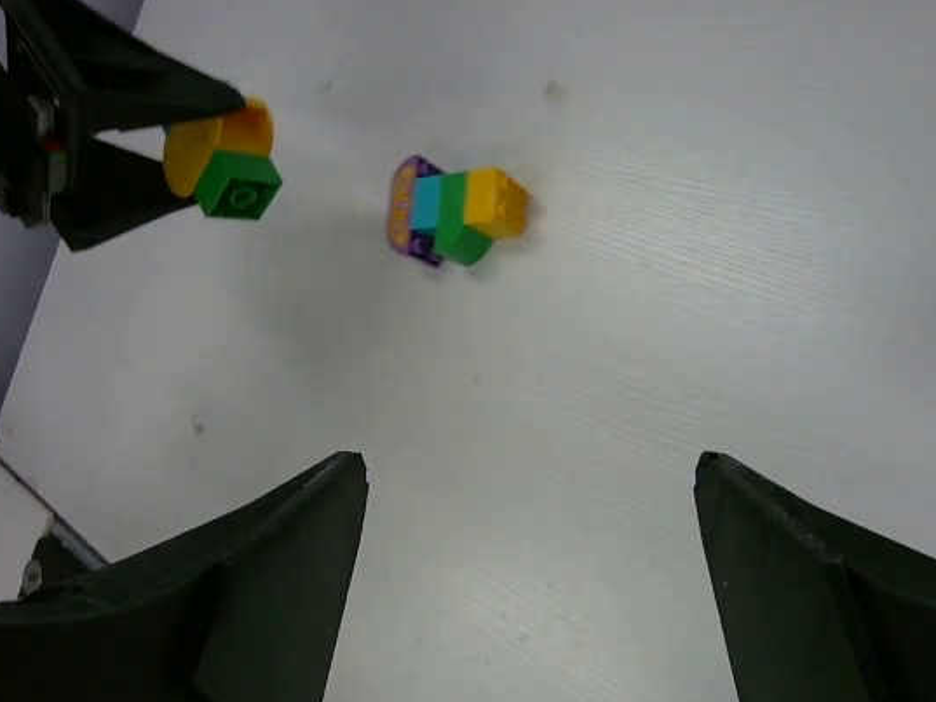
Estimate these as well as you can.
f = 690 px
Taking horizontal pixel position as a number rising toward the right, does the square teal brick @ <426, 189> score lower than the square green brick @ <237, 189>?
no
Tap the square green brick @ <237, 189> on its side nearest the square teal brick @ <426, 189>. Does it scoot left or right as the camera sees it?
left
